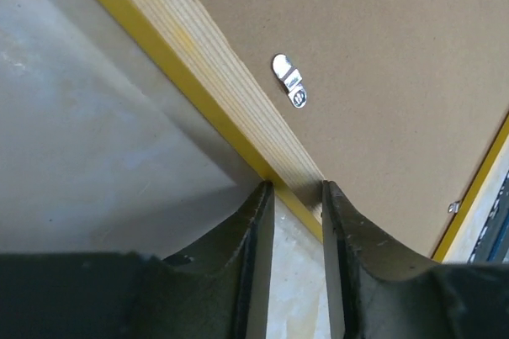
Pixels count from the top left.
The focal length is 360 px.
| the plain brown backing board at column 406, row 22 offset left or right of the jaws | right 0.057 m |
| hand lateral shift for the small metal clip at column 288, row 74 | left 0.004 m |
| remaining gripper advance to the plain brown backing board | 0.091 m |
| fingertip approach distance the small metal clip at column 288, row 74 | 0.032 m |
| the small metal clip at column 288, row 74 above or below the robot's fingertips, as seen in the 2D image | above |
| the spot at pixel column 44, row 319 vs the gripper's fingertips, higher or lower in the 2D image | lower |
